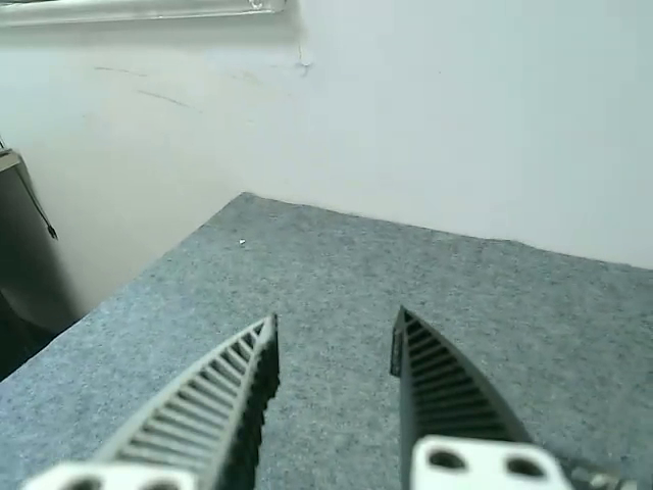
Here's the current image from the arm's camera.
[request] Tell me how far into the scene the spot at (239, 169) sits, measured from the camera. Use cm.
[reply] 64.7 cm
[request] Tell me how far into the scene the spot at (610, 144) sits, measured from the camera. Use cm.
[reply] 41.1 cm
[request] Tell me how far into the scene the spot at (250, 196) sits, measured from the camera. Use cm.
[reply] 66.1 cm
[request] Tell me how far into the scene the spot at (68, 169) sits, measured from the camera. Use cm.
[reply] 85.9 cm
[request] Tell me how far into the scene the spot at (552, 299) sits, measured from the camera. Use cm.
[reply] 43.4 cm
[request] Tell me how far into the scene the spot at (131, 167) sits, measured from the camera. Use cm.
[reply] 76.4 cm
